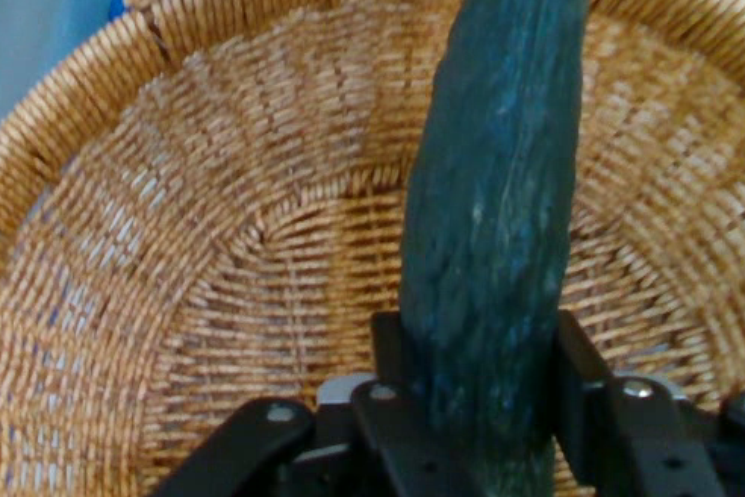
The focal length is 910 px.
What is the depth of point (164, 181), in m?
0.279
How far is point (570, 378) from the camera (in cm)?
15.3
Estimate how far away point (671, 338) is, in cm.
26.5
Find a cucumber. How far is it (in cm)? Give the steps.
Pixel: (501, 223)
Opposite edges: (416, 161), (575, 175)
Apparent span = sqrt((575 - 416)^2 + (175 - 161)^2) = 160 px
Physical span ≈ 2.8 cm
Depth = focal length * physical span / apparent span = 910 * 2.8 / 160 = 15.9 cm
